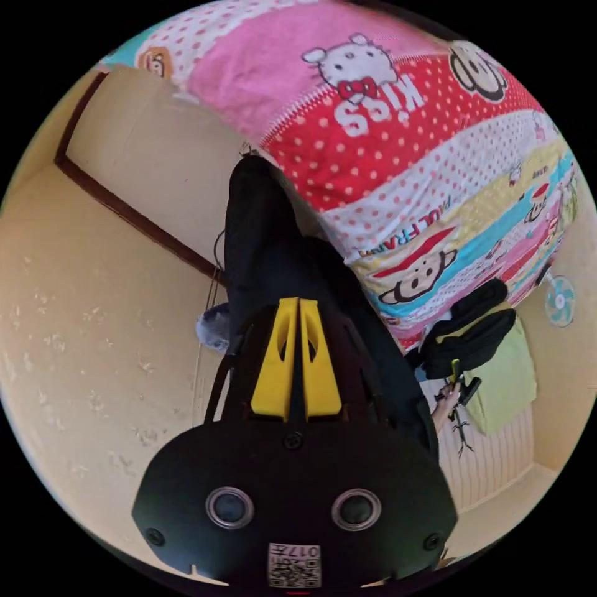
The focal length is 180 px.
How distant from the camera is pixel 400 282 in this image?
11.83 inches

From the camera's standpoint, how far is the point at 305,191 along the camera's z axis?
0.673ft

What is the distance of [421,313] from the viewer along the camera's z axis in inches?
15.17

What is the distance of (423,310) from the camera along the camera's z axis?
1.224ft

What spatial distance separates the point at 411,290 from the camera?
1.038 ft
